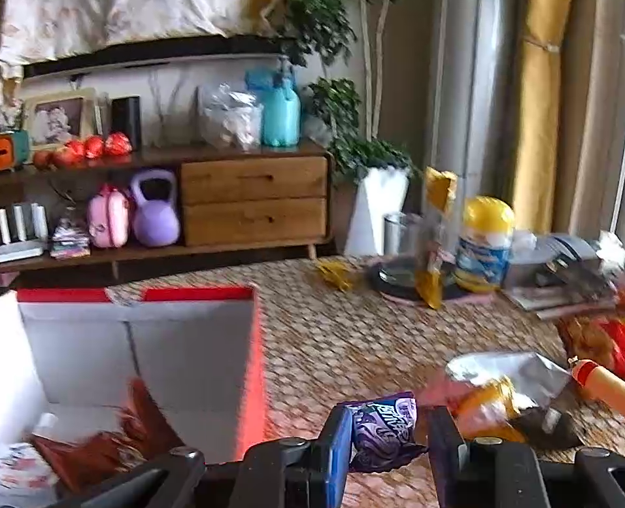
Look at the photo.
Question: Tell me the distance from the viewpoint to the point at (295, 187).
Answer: 1.6 m

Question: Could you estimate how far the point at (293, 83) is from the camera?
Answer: 1.7 m

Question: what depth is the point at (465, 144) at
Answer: 1.6 m

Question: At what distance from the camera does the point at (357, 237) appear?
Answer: 1.7 m

